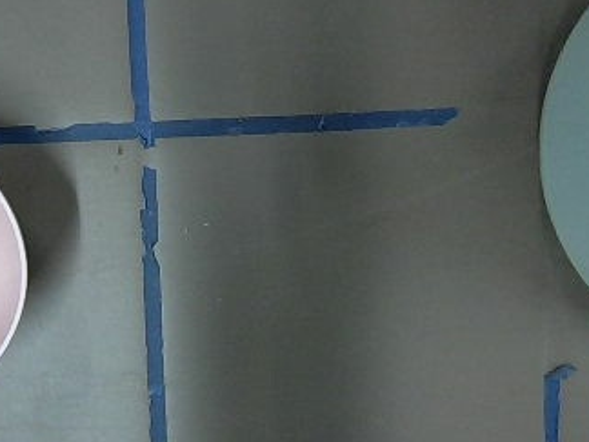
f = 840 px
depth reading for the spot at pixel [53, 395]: 490 mm
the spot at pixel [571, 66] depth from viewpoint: 461 mm
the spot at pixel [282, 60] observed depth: 484 mm
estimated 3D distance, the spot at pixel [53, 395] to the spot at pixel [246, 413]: 115 mm
